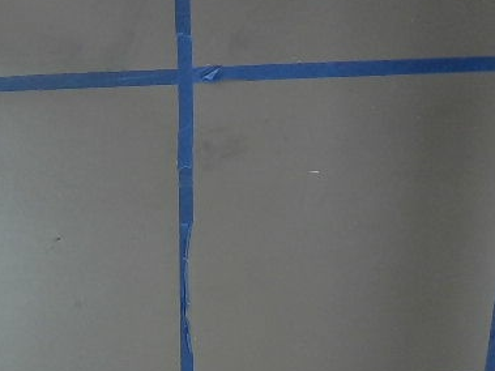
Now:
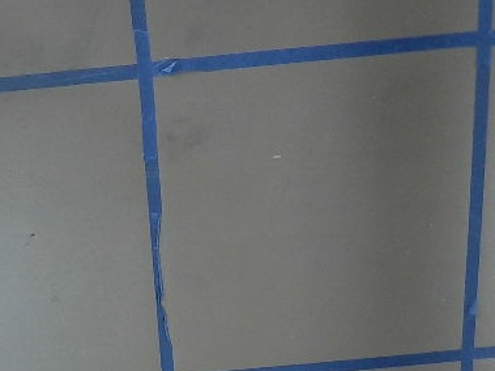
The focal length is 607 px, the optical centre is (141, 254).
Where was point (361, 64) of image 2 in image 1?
[407, 82]
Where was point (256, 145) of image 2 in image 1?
[294, 159]
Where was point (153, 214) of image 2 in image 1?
[183, 224]
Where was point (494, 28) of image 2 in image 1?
out of view
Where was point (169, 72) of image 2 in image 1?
[210, 79]
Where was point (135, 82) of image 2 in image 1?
[174, 88]
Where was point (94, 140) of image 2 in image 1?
[128, 145]
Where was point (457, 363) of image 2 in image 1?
out of view
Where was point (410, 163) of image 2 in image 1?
[449, 186]
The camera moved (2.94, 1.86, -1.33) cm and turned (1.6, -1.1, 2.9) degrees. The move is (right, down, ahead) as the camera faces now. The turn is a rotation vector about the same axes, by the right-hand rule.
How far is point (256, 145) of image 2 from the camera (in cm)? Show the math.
In image 1: (294, 159)
Lens distortion: small
Without the rotation = (294, 159) rotated by (-1.6, 1.1, -2.9) degrees = (301, 168)
Parallax in x = 301 - 256 = 45 px
Pixels from centre = 301 - 141 = 160 px
Depth = (focal length * move right - pixels from centre * move ahead) / parallax = (607 * 2.94 - 160 * (-1.33)) / 45 = (1784.58 - (-212.8)) / 45 = 1997.38 / 45 = 44.4 cm
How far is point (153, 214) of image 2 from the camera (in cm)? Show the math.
In image 1: (183, 224)
Lens distortion: small
Without the rotation = (183, 224) rotated by (-1.6, 1.1, -2.9) degrees = (194, 239)
Parallax in x = 194 - 153 = 41 px
Pixels from centre = 194 - 141 = 53 px
Depth = (focal length * move right - pixels from centre * move ahead) / parallax = (607 * 2.94 - 53 * (-1.33)) / 41 = (1784.58 - (-70.49)) / 41 = 1855.07 / 41 = 45.2 cm
